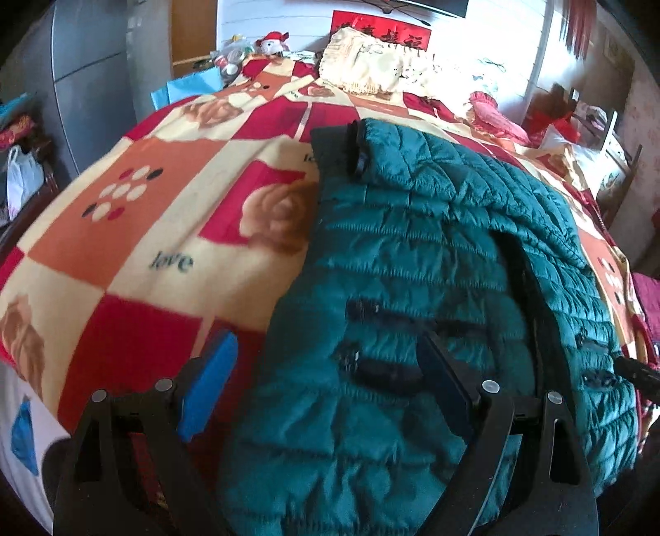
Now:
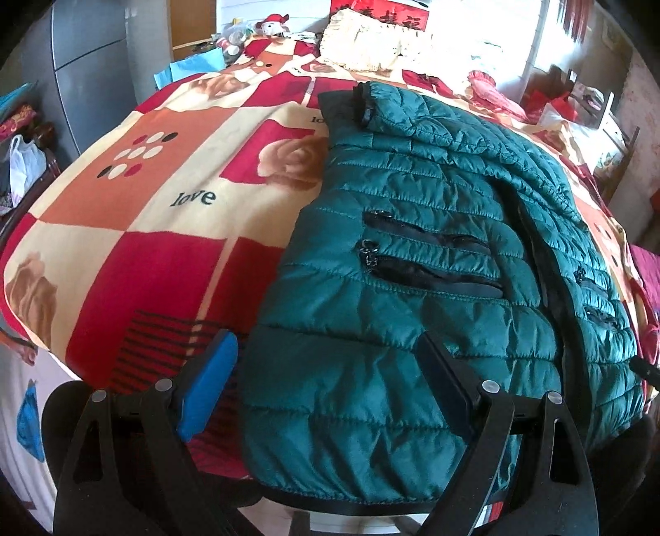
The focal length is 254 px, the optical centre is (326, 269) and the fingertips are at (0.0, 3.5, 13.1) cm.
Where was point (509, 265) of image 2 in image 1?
[505, 354]
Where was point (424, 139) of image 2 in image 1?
[424, 193]
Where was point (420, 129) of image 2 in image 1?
[420, 181]
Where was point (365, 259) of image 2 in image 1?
[345, 366]
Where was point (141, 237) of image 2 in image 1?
[120, 302]
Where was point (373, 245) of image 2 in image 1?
[354, 347]
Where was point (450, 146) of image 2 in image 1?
[452, 200]
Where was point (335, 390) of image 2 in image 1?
[305, 501]
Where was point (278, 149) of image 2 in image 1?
[263, 199]
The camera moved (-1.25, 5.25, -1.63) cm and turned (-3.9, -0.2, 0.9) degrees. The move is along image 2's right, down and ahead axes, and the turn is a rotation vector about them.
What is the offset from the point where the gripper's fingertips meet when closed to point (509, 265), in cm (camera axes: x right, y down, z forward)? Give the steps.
In image 1: (505, 354)
Lens distortion: too large to triangulate
Depth by eye ≈ 16.4 cm
Right of the camera ≈ 14.5 cm
Down from the camera ≈ -0.3 cm
Offset = (right, down, depth) - fingertips = (14.5, -0.3, 16.4) - (0.0, 3.5, 13.1) = (14.5, -3.8, 3.3) cm
Between the fingers? no
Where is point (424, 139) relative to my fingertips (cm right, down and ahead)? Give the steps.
In image 1: (424, 193)
Lens distortion: too large to triangulate
Depth by eye ≈ 24.3 cm
Right of the camera ≈ 11.0 cm
Down from the camera ≈ -14.6 cm
Offset = (right, down, depth) - fingertips = (11.0, -14.6, 24.3) - (0.0, 3.5, 13.1) = (11.0, -18.1, 11.2) cm
Between the fingers? no
